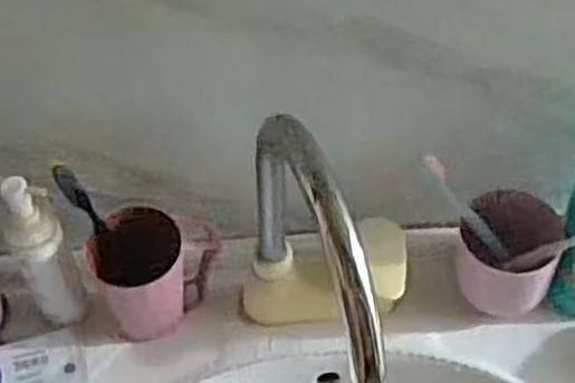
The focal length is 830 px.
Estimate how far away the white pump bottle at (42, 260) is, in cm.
68.1
